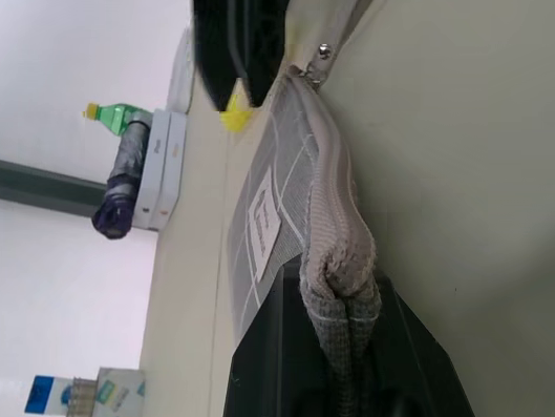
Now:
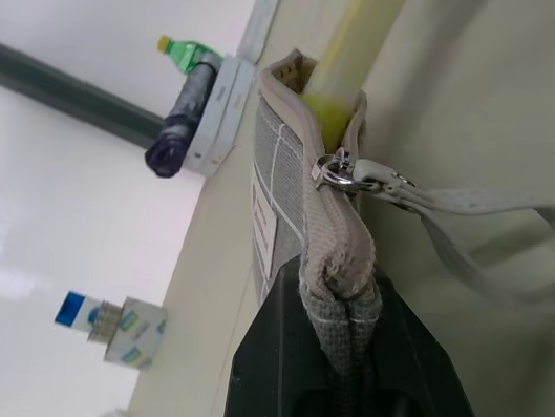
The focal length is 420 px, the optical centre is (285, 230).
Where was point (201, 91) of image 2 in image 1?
[138, 148]
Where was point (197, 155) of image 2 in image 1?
[145, 210]
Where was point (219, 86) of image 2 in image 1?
[155, 140]
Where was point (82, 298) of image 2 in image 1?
[51, 380]
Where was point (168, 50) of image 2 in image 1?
[98, 116]
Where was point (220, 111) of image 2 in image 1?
[160, 163]
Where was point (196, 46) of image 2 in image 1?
[125, 108]
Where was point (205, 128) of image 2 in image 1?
[148, 182]
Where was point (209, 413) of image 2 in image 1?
out of view
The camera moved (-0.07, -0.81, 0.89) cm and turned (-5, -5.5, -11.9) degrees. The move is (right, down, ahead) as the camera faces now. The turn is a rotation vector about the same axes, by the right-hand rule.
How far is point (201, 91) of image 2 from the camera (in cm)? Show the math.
In image 1: (138, 148)
Lens distortion: small
Without the rotation = (138, 148) rotated by (5, 5.5, 11.9) degrees = (202, 88)
Shift in y = 88 - 91 = -3 px, too small to triangulate
Depth by eye: about 63.6 cm
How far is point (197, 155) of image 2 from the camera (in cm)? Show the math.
In image 1: (145, 210)
Lens distortion: small
Without the rotation = (145, 210) rotated by (5, 5.5, 11.9) degrees = (198, 150)
Shift in y = 150 - 155 = -5 px, too small to triangulate
Depth by eye: about 60.1 cm
